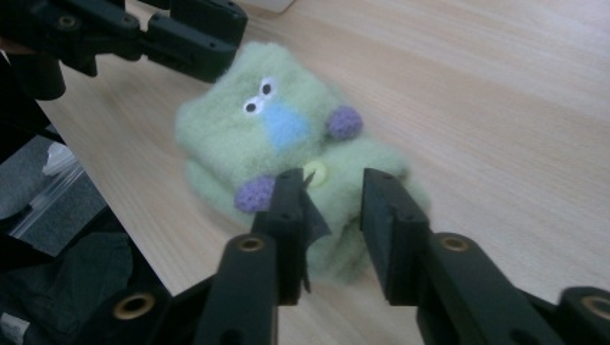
The purple ear near (x=344, y=125) is approximately 1.5 cm in width.
The camera is separated from the purple ear near (x=344, y=125) by 13.7 cm.
Straight-line distance, the purple ear near (x=344, y=125) to the plush toy near (x=272, y=124): 3.2 cm.
